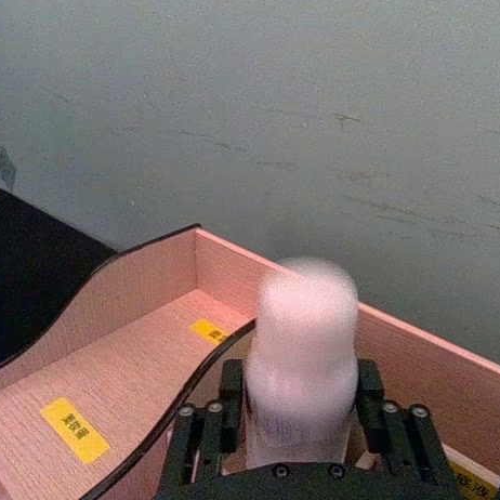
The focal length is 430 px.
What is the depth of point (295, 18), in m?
0.30
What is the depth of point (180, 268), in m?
0.33
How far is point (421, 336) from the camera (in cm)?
22.5
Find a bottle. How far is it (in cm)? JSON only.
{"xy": [302, 359], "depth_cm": 13.2}
